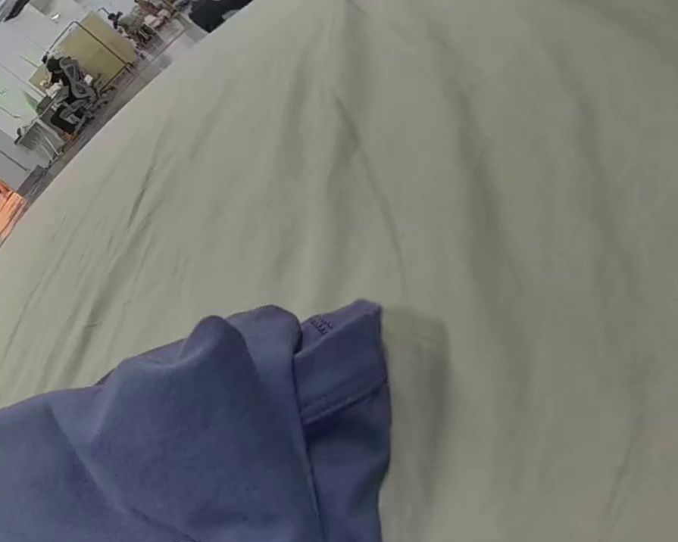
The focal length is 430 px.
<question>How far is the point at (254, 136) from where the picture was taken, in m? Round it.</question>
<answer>0.29 m</answer>
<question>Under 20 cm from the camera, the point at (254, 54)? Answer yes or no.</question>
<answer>no</answer>
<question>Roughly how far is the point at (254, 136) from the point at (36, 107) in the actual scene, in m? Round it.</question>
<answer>8.16 m</answer>
